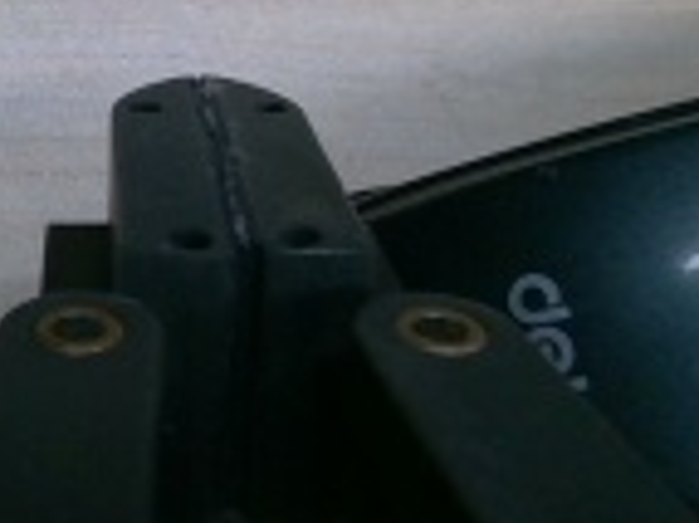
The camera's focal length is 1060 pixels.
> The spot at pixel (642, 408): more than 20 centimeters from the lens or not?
no
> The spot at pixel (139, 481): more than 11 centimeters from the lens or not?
no
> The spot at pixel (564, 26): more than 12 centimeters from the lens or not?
yes
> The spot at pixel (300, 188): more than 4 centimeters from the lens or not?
yes
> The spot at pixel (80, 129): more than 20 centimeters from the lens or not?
no
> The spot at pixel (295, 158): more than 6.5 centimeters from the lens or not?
yes
